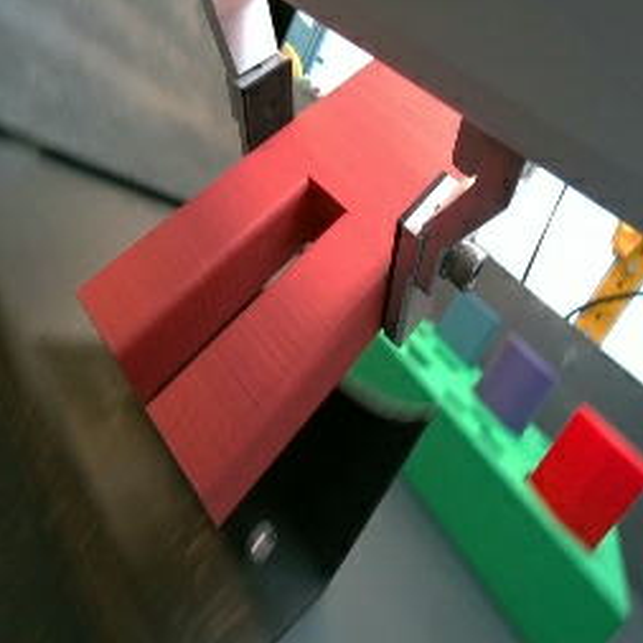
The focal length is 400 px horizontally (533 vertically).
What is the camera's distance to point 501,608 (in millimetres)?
242

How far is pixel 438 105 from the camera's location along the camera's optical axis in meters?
0.157

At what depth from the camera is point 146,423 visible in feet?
0.513

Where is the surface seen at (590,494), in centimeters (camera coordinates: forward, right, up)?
(23.8, 16.1, -7.7)

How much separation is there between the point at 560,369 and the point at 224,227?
501 mm

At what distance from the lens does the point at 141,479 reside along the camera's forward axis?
0.138 metres

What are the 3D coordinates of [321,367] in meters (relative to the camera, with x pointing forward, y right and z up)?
(0.115, 0.000, -0.010)

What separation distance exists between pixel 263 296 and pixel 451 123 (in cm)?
9.1

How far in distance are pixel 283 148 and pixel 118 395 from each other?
9.8 cm

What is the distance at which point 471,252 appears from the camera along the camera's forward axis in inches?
4.37

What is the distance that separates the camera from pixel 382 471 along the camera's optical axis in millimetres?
149

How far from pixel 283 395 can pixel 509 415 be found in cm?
28.9

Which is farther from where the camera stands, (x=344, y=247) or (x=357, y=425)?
(x=357, y=425)

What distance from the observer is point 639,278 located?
517 mm

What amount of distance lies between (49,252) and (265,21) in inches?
5.89

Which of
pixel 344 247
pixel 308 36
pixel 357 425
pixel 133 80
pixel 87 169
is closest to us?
pixel 344 247

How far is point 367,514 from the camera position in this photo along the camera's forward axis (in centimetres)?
15.3

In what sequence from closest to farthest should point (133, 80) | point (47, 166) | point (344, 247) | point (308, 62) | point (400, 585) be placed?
point (344, 247) < point (400, 585) < point (47, 166) < point (133, 80) < point (308, 62)

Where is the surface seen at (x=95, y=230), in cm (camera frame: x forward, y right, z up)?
(25.3, -14.7, 4.5)

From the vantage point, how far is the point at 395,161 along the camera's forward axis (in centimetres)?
14.4

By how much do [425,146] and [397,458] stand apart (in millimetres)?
87

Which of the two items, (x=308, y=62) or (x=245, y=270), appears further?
(x=308, y=62)

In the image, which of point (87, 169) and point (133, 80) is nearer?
point (87, 169)
